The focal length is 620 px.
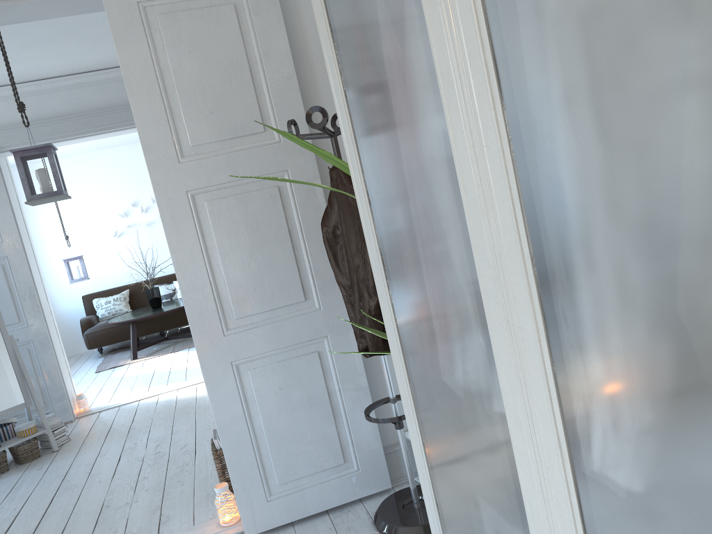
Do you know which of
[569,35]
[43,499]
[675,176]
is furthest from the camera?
[43,499]

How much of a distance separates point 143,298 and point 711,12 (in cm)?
804

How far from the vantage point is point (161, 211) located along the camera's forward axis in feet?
8.01

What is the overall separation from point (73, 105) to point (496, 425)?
171 inches

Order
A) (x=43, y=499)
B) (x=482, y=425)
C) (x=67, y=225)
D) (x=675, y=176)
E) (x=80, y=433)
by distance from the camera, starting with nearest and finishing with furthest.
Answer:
(x=675, y=176) → (x=482, y=425) → (x=43, y=499) → (x=80, y=433) → (x=67, y=225)

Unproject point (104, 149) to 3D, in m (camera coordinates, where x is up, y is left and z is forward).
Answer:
(1.87, 3.64, 8.93)

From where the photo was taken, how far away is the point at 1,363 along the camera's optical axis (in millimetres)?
4477

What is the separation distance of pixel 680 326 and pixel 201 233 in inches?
77.4

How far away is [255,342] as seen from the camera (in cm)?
257

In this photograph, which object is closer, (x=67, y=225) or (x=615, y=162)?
(x=615, y=162)

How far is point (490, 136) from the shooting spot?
55 cm

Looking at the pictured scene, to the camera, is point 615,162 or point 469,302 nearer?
point 615,162

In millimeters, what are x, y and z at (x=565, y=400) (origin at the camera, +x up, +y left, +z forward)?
(-576, -991, 2914)

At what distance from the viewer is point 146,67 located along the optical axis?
7.84ft

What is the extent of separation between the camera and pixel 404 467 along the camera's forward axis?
9.33 feet

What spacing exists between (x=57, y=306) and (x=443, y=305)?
7.45 metres

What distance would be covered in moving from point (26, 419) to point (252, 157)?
12.7 ft

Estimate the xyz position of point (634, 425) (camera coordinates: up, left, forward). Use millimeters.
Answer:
(-586, -1110, 2458)

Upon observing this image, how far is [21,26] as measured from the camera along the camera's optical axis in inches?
152

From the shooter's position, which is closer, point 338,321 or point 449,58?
point 449,58

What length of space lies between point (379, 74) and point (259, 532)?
2.41m

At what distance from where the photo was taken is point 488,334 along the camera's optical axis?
3279mm

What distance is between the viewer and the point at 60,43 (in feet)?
14.1
